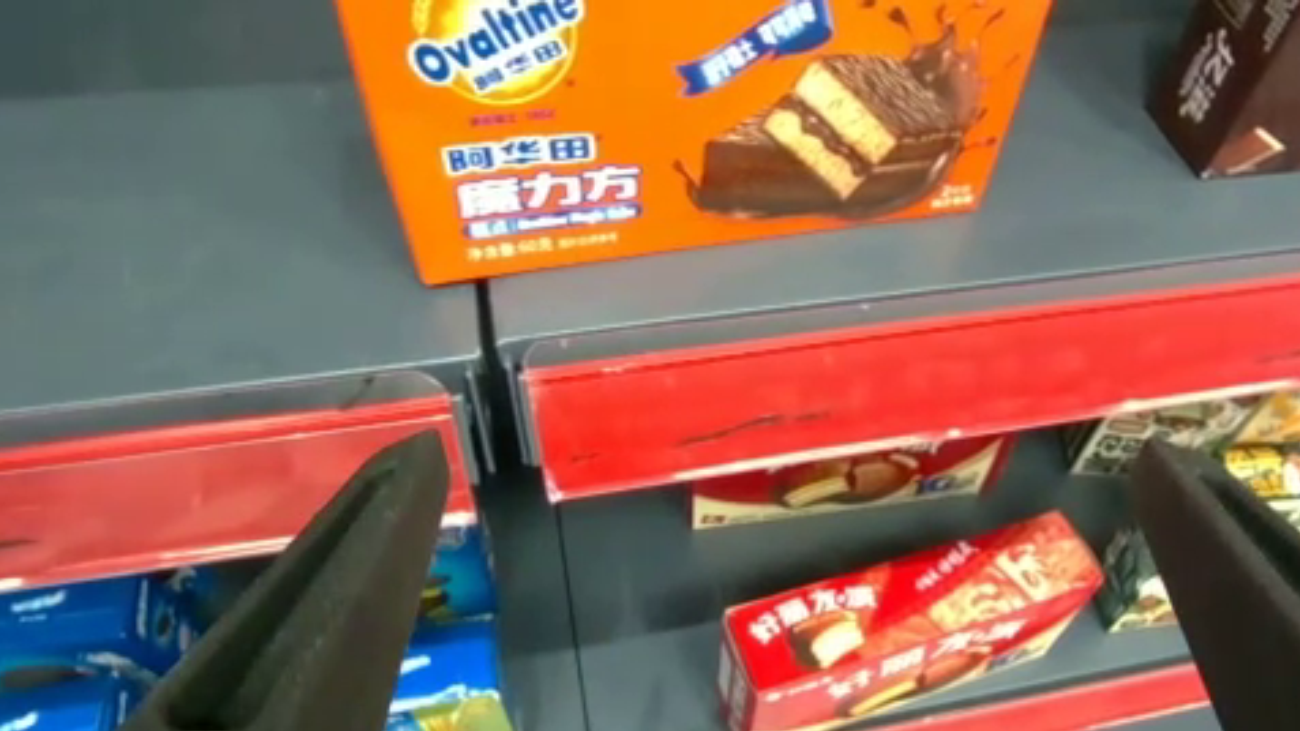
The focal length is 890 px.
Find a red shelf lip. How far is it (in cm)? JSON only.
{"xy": [660, 418], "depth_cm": 25.9}
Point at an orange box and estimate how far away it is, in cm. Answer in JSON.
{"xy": [606, 126], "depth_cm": 22.8}
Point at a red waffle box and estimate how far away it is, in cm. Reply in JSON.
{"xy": [878, 636], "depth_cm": 53.5}
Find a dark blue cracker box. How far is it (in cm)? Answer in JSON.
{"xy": [102, 625], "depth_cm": 47.4}
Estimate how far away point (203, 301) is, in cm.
26.0
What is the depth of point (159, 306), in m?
0.26
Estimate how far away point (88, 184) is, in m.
0.28
